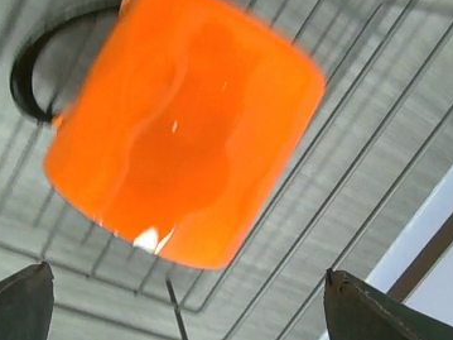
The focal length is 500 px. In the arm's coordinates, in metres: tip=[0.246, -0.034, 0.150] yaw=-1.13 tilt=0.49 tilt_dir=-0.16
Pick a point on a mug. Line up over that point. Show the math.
Mug: at (182, 153)
Spot straight below the gripper: (159, 220)
Gap right in the picture ≈ 0.010 m
Gap up in the picture ≈ 0.023 m
Picture right, in the arm's axes = (cos(yaw), sin(yaw)) = (cos(-1.13), sin(-1.13)) = (0.427, -0.904)
Picture up, in the arm's axes = (-sin(yaw), cos(yaw)) = (0.904, 0.427)
Move = gap right × picture right + gap up × picture up = 0.010 × (0.427, -0.904) + 0.023 × (0.904, 0.427) = (0.025, 0.001) m
Target = tip + move = (0.246, -0.034) + (0.025, 0.001) = (0.271, -0.033) m
Distance to move = √(0.025² + 0.001²) = 0.025 m
Lined up already (within 0.02 m)? 0.025 ≥ 0.02, so no
